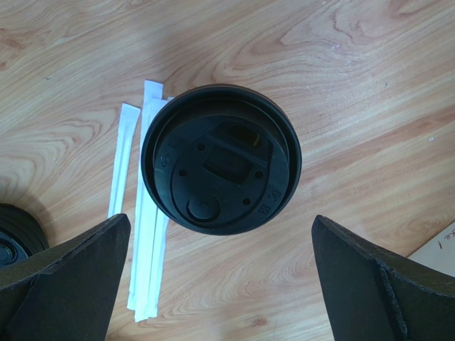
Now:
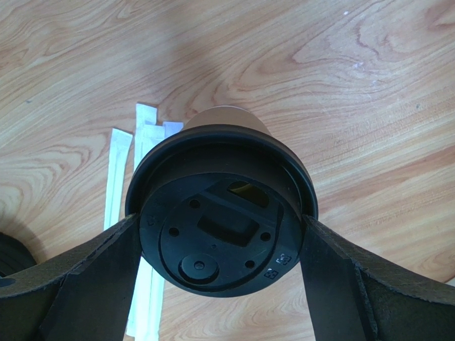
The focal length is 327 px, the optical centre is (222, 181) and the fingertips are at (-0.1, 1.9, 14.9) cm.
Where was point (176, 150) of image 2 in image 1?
[183, 106]
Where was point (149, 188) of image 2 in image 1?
[162, 136]
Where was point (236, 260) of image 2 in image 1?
[234, 198]
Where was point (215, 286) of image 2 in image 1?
[218, 223]
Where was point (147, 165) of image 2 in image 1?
[160, 120]
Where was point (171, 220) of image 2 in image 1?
[181, 162]
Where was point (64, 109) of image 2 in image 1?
[79, 86]
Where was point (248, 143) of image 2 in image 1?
[243, 98]
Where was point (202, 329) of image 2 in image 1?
[199, 301]
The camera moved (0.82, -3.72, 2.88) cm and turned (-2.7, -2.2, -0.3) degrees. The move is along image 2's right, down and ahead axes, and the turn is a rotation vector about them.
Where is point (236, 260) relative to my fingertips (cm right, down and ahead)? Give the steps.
Same point in image 1: (234, 198)
Lens distortion: small
Without the rotation = (234, 198) rotated by (2.7, 2.2, 0.3) degrees = (247, 183)
Parallax in y = 183 − 260 = -77 px
Pixels from centre = 183 − 181 = 2 px
Depth = (focal length × move down − pixels from centre × move ahead) / parallax = (327 × (-3.72) − 2 × 2.88) / (-77) = (-1216.44 − 5.76) / (-77) = -1222.2 / (-77) = 15.9 cm
Right of the camera = (x − centre x) × depth / focal length = (236 − 222) × 15.9 / 327 = 0.7 cm
Down from the camera = (y − centre y) × depth / focal length = (260 − 181) × 15.9 / 327 = 3.8 cm
Offset = (right, down, depth) − fingertips = (0.7, 3.8, 15.9) − (-0.1, 1.9, 14.9) = (0.8, 1.9, 1.0) cm
If I closed now, would that point be between the fingertips? no
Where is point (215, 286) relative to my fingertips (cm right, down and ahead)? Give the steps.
Same point in image 1: (218, 223)
Lens distortion: small
Without the rotation = (218, 223) rotated by (2.7, 2.2, 0.3) degrees = (230, 207)
Parallax in y = 207 − 286 = -79 px
Pixels from centre = 207 − 181 = 26 px
Depth = (focal length × move down − pixels from centre × move ahead) / parallax = (327 × (-3.72) − 26 × 2.88) / (-79) = (-1216.44 − 74.88) / (-79) = -1291.32 / (-79) = 16.3 cm
Right of the camera = (x − centre x) × depth / focal length = (215 − 222) × 16.3 / 327 = -0.3 cm
Down from the camera = (y − centre y) × depth / focal length = (286 − 181) × 16.3 / 327 = 5.2 cm
Offset = (right, down, depth) − fingertips = (-0.3, 5.2, 16.3) − (-0.1, 1.9, 14.9) = (-0.2, 3.3, 1.4) cm
If I closed now, would that point be between the fingertips? no
